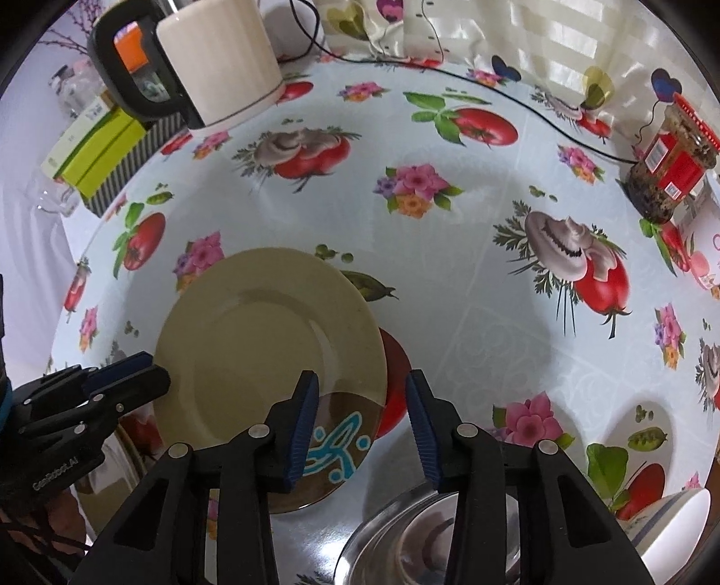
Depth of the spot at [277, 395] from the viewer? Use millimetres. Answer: 134 mm
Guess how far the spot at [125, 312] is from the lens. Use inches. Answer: 7.3 in
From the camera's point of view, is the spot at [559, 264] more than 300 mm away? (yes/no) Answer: no
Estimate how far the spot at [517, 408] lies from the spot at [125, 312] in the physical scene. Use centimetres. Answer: 30.6 cm
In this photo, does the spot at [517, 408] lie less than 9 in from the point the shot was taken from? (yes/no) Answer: yes
